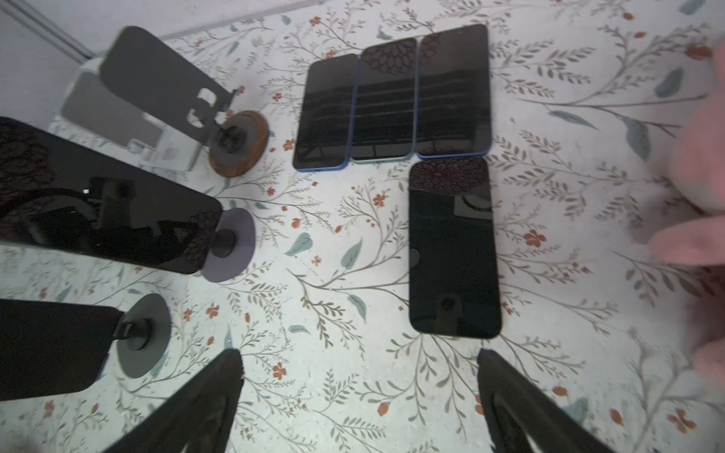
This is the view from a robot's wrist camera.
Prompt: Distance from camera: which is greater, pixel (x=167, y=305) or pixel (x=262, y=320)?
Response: pixel (x=167, y=305)

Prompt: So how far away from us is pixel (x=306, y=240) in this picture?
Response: 273 mm

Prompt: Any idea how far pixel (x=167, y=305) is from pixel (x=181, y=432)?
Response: 306 mm

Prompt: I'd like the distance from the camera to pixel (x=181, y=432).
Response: 64 mm

